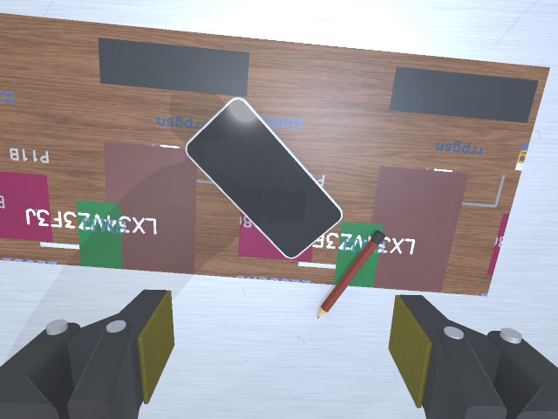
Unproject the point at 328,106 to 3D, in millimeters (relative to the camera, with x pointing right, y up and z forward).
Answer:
(44, 92, 296)

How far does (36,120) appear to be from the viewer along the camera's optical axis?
296 mm

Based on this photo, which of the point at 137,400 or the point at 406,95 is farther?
the point at 406,95

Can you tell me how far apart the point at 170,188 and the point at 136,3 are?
0.156 m

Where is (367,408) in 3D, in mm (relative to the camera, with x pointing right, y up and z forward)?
(102, -230, 384)

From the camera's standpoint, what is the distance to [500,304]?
13.81 inches

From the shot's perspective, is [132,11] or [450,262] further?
[450,262]

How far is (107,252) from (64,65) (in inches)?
6.82

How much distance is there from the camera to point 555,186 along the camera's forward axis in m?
0.318

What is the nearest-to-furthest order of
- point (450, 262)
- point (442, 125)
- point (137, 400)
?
point (137, 400) → point (442, 125) → point (450, 262)

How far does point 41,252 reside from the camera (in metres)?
0.329

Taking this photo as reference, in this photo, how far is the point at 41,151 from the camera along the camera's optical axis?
0.996ft

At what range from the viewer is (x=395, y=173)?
313 millimetres

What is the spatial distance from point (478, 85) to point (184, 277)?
0.329m

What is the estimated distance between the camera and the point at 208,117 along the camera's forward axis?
298 millimetres

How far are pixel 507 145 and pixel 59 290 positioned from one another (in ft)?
1.510

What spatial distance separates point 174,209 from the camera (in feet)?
1.047
